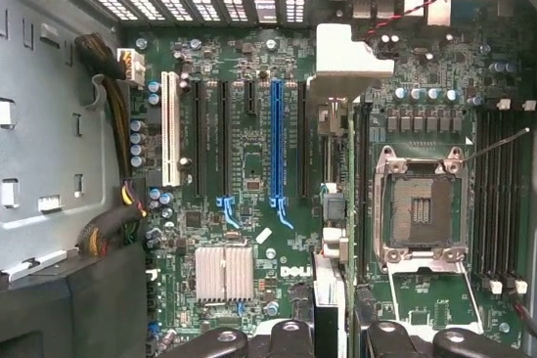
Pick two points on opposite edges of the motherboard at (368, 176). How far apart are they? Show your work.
Real size ≈ 30.6 cm
Edge pixels: (147, 182), (528, 173)
Size in pixels = √((528 - 147)² + (182 - 173)²) = 381 px
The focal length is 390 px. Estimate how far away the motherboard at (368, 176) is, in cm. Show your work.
Distance from the camera = focal length · real size / size in pixels = 390 · 30.6 / 381 = 31.3 cm
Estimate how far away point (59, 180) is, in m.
0.22
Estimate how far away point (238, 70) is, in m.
0.30
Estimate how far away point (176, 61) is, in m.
0.30
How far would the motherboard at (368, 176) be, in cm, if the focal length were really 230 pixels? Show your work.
Distance from the camera = focal length · real size / size in pixels = 230 · 30.6 / 381 = 18.5 cm
